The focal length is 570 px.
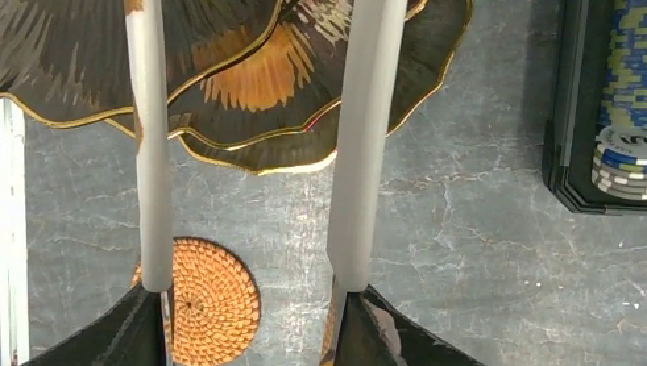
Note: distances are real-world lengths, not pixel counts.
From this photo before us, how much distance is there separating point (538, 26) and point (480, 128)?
0.226ft

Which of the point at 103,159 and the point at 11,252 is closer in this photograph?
the point at 103,159

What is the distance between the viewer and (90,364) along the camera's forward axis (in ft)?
0.267

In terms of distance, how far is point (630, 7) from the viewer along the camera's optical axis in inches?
11.94

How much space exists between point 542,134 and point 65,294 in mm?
382

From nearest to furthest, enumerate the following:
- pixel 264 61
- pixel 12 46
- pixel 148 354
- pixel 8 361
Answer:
pixel 148 354, pixel 12 46, pixel 264 61, pixel 8 361

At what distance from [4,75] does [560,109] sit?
0.965ft

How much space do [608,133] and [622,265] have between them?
0.112m

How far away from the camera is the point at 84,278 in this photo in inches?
17.64

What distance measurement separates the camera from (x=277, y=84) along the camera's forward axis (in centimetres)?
36.4

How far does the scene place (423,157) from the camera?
39.3cm

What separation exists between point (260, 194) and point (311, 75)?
0.098m

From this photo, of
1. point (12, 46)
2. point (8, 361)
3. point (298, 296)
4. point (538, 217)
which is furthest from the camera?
point (8, 361)

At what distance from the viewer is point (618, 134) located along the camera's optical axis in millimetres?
317

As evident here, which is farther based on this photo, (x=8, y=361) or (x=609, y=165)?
(x=8, y=361)

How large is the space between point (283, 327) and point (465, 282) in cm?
13.7

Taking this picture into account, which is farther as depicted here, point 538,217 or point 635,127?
point 538,217

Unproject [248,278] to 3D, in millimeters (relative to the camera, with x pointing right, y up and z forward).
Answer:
(-57, -72, 422)

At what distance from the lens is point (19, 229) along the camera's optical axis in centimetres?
45.2

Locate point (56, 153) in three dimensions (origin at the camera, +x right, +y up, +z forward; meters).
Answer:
(-0.212, 0.024, 0.432)

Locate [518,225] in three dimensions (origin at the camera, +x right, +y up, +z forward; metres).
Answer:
(0.127, -0.029, 0.392)

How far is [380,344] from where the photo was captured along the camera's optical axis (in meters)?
0.092

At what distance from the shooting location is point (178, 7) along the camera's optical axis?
0.864 ft
